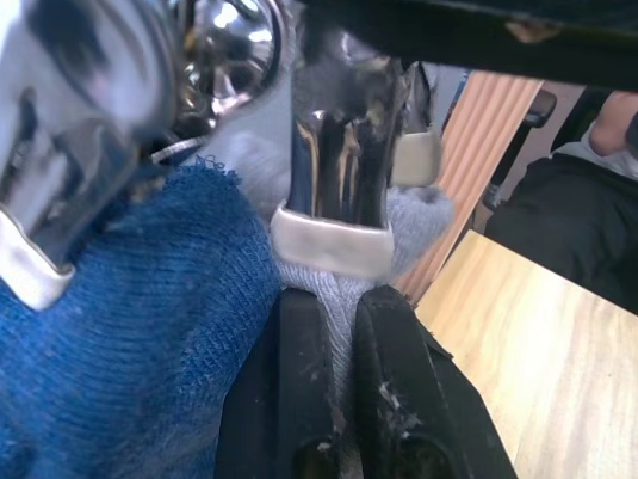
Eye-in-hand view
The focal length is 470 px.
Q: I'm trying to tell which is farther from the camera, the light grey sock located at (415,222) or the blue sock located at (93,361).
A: the light grey sock
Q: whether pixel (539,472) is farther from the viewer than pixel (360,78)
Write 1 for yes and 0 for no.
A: 1
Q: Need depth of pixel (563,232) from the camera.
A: approximately 92.1 centimeters
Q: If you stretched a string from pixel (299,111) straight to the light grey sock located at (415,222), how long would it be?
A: approximately 5.1 centimeters
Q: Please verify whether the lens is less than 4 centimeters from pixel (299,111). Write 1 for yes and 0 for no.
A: 0
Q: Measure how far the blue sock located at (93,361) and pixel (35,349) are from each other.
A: approximately 0.8 centimeters
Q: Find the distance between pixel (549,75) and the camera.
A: approximately 6.6 centimeters
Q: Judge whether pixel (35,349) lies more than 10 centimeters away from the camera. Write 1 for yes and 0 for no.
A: 0
